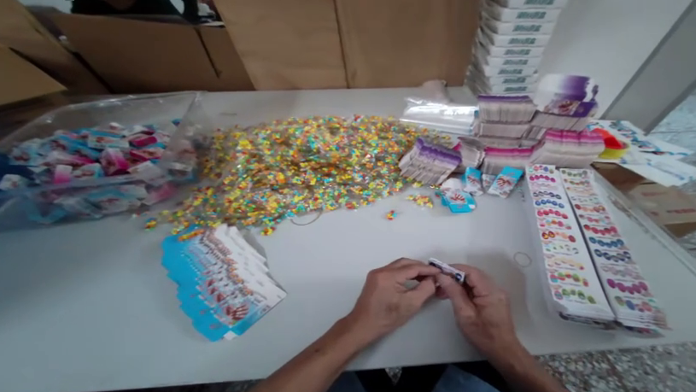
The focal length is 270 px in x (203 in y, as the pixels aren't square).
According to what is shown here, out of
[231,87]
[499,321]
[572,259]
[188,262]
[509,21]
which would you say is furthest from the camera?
[231,87]

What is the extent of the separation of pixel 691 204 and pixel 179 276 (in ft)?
5.854

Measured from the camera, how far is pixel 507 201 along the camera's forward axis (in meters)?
0.510

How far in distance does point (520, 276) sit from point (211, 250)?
1.671 ft

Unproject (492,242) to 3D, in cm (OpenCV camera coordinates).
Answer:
(26.1, 11.0, 44.3)

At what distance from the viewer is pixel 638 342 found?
305 millimetres

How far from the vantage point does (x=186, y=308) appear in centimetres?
43.0

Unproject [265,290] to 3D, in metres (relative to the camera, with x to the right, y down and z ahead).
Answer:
(-0.118, 0.189, 0.437)

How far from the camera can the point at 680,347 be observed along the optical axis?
0.719 metres

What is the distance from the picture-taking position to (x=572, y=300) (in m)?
0.298

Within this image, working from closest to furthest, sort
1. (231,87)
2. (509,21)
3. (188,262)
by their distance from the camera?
(188,262) < (509,21) < (231,87)

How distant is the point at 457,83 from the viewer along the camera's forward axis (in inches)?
41.35

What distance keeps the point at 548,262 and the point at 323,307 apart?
342 millimetres

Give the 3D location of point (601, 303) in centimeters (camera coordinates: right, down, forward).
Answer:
(32.5, 18.3, 28.8)

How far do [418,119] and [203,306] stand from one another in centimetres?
76.2

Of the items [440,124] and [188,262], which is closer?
[188,262]

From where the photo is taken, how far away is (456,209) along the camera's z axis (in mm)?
501

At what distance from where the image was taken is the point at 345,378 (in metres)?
0.420

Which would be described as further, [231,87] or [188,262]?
[231,87]

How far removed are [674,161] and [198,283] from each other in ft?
4.624

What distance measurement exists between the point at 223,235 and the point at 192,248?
0.164 ft

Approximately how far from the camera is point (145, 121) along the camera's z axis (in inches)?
32.36

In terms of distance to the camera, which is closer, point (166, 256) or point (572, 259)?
point (572, 259)
